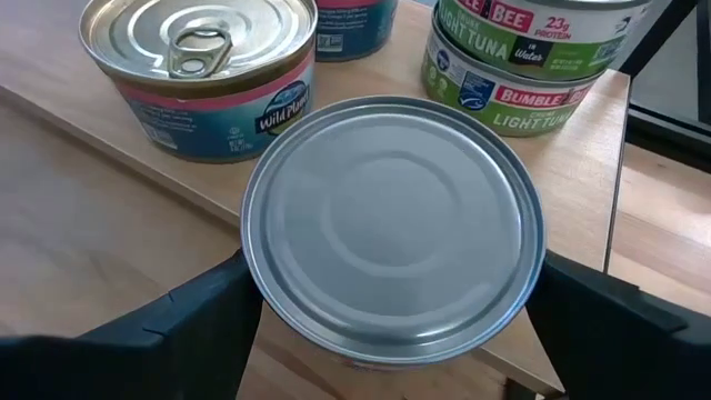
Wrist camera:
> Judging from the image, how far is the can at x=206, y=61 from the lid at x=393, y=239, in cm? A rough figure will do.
That's roughly 9 centimetres.
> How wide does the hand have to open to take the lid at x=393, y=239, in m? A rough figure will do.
Roughly 0.08 metres.
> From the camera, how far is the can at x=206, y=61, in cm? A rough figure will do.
Around 12 centimetres.
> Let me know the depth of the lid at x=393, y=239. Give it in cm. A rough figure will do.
Roughly 9 centimetres from the viewpoint.
